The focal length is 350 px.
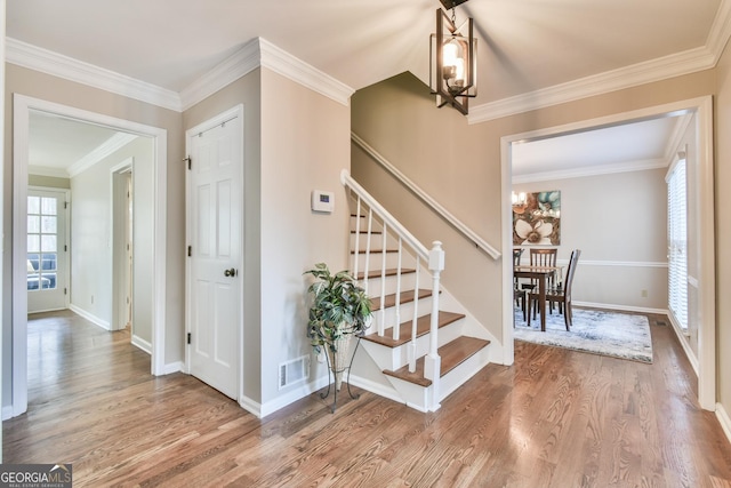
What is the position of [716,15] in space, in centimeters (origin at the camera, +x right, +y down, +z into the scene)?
(192, -125, 192)

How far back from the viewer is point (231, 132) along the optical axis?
8.02ft

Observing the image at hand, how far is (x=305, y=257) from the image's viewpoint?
2479 mm

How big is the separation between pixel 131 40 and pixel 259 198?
3.98 ft

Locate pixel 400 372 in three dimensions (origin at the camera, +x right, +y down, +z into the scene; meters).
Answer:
(0.24, 0.87, 2.39)

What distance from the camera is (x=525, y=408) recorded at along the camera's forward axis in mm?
2291

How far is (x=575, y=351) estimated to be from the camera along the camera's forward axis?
134 inches

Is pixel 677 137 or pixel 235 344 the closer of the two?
pixel 235 344

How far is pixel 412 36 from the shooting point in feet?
7.08

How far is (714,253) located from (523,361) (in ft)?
5.17

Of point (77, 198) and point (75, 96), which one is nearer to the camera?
point (75, 96)

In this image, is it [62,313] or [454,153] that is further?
[62,313]

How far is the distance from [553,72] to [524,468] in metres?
2.57

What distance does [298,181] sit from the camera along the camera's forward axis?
2432mm

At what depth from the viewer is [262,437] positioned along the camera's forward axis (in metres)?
1.97

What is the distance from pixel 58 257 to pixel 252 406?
531 centimetres

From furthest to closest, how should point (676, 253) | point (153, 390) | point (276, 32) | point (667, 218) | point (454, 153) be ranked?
point (667, 218), point (676, 253), point (454, 153), point (153, 390), point (276, 32)

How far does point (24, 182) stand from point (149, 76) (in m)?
1.08

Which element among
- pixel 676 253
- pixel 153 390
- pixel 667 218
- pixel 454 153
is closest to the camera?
pixel 153 390

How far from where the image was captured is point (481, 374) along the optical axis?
287 centimetres

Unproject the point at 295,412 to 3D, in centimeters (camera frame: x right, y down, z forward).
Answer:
(-45, 108, 225)

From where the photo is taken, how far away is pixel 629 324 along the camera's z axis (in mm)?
4496

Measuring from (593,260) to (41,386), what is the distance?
6999 millimetres
